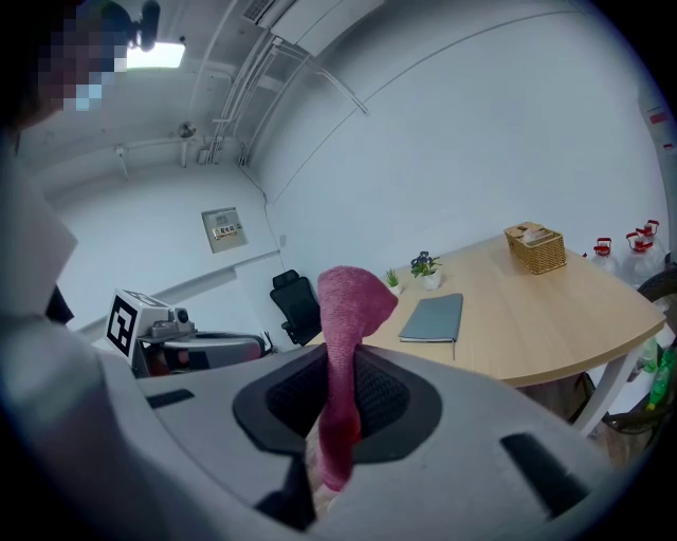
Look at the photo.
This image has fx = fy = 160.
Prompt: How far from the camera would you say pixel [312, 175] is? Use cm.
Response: 160.6 cm.

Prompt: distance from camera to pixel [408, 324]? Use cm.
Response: 44.2 cm.

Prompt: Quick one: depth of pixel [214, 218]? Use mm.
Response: 1713 mm.

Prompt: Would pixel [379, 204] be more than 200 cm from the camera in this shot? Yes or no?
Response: No.

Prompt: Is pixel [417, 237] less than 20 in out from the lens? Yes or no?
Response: No.

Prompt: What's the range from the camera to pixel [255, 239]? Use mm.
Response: 2060 mm.

